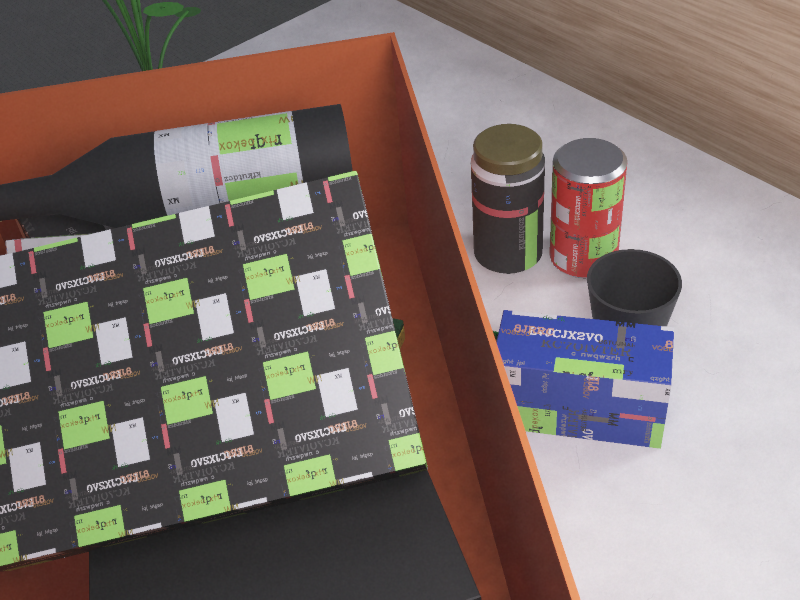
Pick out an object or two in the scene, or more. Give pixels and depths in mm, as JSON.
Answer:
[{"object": "box", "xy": [588, 376], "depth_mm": 787}, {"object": "cup", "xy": [633, 287], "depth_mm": 909}]

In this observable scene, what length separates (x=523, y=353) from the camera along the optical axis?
0.81 metres

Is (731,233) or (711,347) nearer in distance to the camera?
(711,347)

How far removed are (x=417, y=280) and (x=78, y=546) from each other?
463 mm

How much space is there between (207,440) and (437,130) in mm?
636

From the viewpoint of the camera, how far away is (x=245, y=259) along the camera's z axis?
0.65 meters

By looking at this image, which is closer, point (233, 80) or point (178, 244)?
point (178, 244)

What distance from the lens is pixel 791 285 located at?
3.117 feet

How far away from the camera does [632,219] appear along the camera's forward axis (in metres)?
1.03

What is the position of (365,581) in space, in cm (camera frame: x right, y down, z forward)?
(-2.0, 16.4, 59.6)

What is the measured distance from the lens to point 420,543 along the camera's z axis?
2.011 ft

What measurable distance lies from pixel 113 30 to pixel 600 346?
2.28 metres

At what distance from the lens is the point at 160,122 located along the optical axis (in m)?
0.92

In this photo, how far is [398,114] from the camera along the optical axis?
95.3cm

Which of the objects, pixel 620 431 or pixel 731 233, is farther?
pixel 731 233

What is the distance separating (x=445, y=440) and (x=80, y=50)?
2.18 meters

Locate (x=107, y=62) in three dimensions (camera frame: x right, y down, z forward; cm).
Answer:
(-75.3, -61.2, 262.9)

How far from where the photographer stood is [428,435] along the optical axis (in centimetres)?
85.4
